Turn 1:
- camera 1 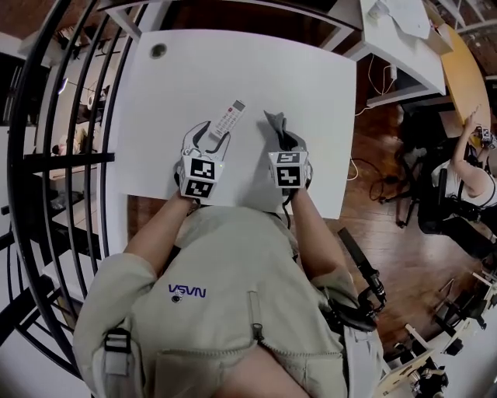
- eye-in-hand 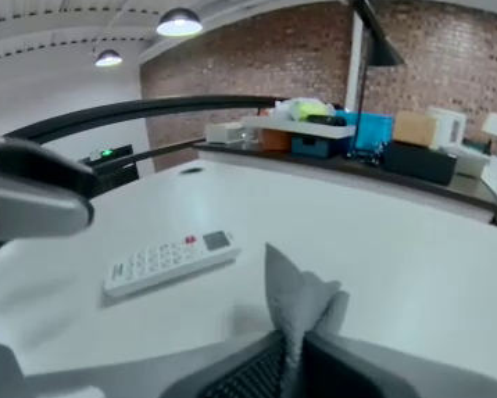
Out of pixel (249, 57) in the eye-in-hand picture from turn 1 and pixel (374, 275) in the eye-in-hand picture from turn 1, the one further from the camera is pixel (249, 57) in the eye-in-hand picture from turn 1.
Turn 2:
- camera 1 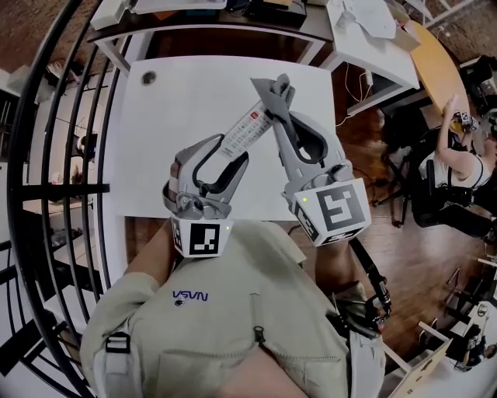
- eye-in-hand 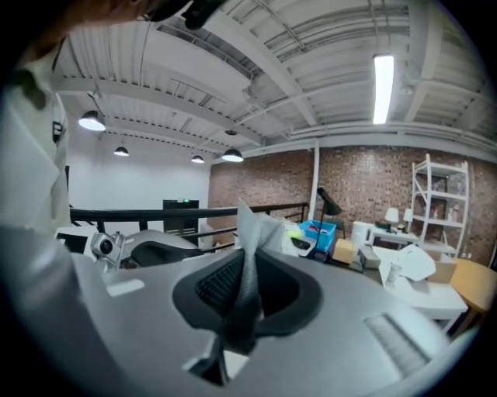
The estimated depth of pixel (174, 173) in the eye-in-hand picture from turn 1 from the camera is 53.1cm.
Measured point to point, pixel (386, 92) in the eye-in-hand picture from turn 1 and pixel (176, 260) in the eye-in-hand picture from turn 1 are 279.0cm apart.
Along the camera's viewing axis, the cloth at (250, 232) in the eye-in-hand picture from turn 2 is 10.9cm out.
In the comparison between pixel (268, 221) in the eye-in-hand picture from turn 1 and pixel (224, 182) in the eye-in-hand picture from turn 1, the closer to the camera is pixel (268, 221) in the eye-in-hand picture from turn 1.
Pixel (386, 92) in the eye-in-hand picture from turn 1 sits 201.8cm from the camera.
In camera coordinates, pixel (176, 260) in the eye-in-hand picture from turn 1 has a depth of 19.8cm.
